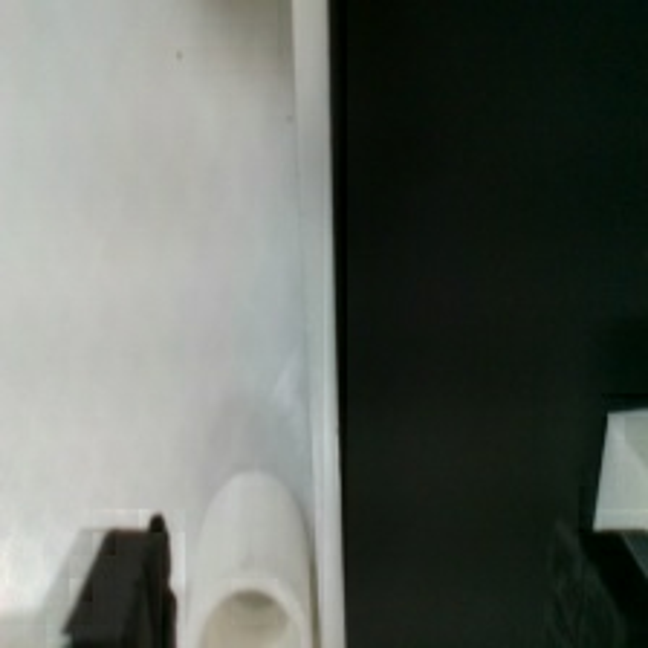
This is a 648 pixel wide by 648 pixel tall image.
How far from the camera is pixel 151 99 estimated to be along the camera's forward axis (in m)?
0.113

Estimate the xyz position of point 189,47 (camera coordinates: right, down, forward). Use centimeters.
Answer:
(-3.4, -3.7, 11.1)

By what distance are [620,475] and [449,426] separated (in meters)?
0.055

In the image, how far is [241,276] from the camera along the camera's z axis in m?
0.125

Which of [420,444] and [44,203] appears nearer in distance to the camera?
[44,203]

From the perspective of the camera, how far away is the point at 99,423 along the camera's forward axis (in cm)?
13.1

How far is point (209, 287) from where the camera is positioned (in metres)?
0.125

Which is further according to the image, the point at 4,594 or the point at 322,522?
the point at 4,594

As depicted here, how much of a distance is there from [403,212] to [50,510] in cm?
11.4

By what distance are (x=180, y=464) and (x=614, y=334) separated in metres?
0.134

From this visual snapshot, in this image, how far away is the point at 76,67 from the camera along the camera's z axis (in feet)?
0.359

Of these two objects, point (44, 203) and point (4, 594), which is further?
point (4, 594)

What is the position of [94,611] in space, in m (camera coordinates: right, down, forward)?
(-0.035, 0.024, 0.068)

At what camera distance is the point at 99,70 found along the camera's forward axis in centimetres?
11.0

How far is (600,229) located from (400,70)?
0.066 meters

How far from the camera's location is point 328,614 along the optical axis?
12.0cm

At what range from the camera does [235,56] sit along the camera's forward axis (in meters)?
0.112

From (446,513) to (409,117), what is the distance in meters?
0.074

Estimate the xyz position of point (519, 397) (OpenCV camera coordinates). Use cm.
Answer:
(6.0, 1.4, 14.3)

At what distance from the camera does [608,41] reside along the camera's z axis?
0.402ft

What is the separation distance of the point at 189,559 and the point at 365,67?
9.9 centimetres
